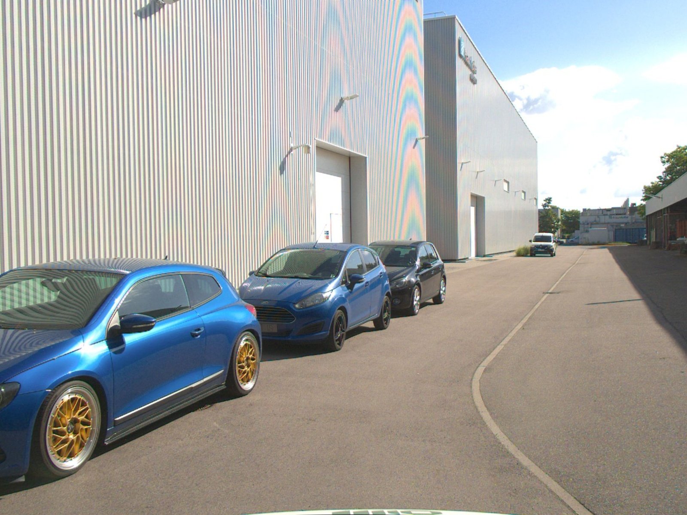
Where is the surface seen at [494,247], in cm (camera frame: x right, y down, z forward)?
(1261, -81, 5773)

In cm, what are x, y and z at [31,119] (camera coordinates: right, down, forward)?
(-478, -202, 1067)

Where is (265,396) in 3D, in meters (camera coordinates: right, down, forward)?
(-0.79, 1.35, 7.09)

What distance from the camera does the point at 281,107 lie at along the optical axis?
19.0 meters

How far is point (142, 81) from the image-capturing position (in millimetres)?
13255

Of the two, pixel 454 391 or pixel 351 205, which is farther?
pixel 351 205

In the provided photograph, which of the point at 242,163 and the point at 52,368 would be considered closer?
the point at 52,368

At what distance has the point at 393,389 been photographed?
7.53 metres

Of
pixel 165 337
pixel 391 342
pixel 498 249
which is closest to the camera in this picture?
pixel 165 337

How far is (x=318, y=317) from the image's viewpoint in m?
9.50

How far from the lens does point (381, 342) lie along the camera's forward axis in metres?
10.7

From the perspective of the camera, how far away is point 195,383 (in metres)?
6.05

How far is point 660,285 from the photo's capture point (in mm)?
20279

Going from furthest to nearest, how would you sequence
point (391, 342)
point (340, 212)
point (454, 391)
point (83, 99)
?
point (340, 212), point (83, 99), point (391, 342), point (454, 391)

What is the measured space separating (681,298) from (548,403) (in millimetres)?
10452

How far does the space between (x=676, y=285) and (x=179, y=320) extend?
17789 millimetres

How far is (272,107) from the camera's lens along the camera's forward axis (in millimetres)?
18510

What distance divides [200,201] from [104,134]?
10.7ft

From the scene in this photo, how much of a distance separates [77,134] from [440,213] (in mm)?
33346

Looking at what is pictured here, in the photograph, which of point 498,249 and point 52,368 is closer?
point 52,368

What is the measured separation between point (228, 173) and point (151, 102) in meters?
3.13

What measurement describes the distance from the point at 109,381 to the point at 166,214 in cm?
934

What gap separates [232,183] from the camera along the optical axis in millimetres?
16445
